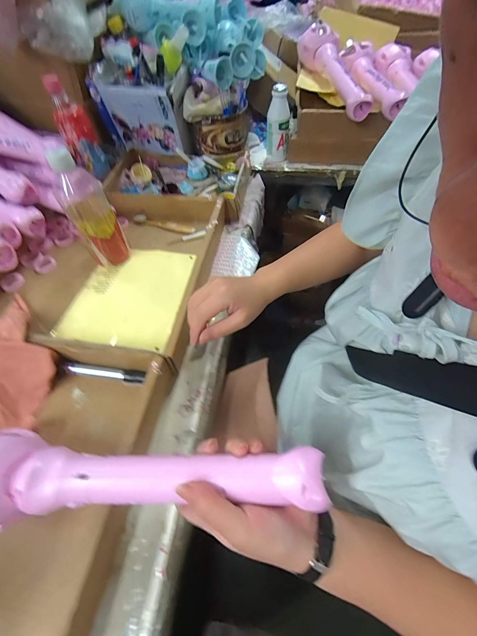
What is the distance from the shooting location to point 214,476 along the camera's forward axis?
0.233 metres

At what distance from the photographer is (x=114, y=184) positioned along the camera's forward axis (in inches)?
23.91

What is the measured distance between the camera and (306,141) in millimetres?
656

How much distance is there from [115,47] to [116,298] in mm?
513

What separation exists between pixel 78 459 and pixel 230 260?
1.228ft

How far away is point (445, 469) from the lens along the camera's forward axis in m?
0.193

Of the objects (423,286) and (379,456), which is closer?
(423,286)

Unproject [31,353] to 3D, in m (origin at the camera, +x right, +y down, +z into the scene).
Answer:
(-0.264, 0.045, 0.359)

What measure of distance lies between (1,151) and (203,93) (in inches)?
15.74

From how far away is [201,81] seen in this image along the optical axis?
22.74 inches

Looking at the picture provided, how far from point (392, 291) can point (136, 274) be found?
40.5 centimetres

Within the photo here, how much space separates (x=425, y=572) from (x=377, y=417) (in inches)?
5.29

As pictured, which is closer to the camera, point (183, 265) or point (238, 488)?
point (238, 488)

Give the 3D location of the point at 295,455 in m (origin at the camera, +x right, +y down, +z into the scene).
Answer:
(0.048, 0.115, 0.237)

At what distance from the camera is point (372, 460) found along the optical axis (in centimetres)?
23.0

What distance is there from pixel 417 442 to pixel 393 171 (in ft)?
0.679

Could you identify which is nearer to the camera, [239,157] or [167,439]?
[167,439]

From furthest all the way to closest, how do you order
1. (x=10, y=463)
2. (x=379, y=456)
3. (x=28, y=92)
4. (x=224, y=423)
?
(x=28, y=92) > (x=224, y=423) > (x=10, y=463) > (x=379, y=456)

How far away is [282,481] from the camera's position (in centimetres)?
22.5

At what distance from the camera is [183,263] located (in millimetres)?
515

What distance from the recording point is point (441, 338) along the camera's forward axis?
186 mm

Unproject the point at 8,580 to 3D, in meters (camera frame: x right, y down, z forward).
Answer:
(-0.220, 0.252, 0.271)

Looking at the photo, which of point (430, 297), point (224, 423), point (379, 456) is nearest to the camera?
point (430, 297)
